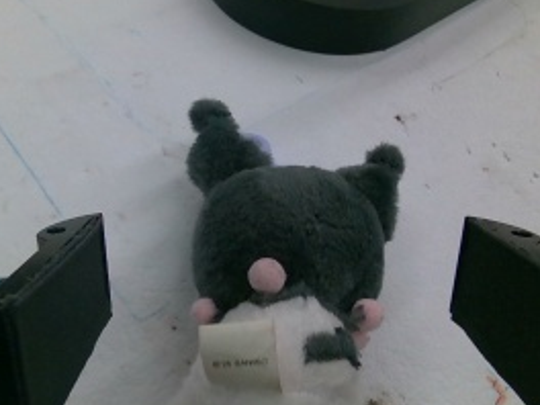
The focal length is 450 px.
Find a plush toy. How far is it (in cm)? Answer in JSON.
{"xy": [295, 221], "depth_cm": 13.1}
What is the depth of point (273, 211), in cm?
13.3
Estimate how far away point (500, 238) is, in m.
0.09
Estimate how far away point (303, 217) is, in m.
0.13
